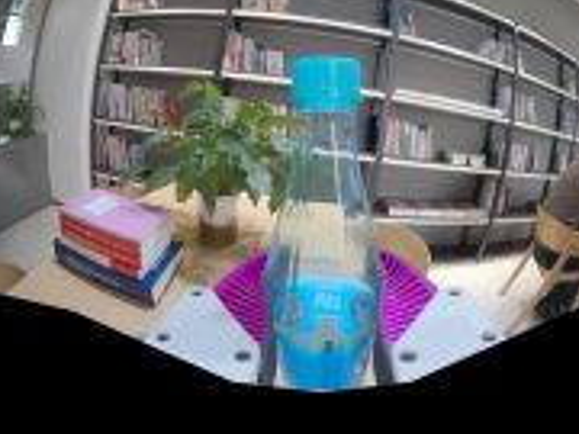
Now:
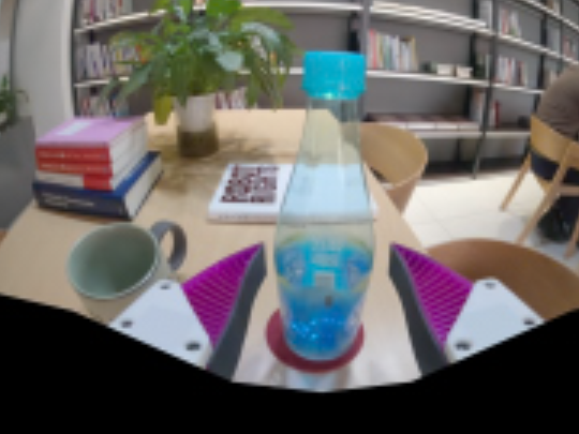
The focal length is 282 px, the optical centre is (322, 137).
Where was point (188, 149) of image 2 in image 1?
[208, 240]
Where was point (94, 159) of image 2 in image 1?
[124, 249]
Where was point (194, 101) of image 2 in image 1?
[219, 200]
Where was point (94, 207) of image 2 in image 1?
[119, 286]
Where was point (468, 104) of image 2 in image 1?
[478, 191]
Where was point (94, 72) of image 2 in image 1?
[116, 113]
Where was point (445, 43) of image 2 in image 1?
[462, 131]
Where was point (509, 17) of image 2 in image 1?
[526, 103]
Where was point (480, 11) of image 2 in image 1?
[499, 98]
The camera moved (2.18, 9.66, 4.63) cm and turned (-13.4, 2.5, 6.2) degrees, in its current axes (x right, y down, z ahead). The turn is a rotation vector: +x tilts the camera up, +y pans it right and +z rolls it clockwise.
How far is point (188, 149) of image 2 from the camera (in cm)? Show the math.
Match in image 1: (208, 240)
Lens distortion: too large to triangulate
Depth by eye ≈ 55.4 cm
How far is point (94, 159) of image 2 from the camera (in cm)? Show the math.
Match in image 1: (124, 249)
Lens distortion: too large to triangulate
Depth by eye ≈ 29.9 cm
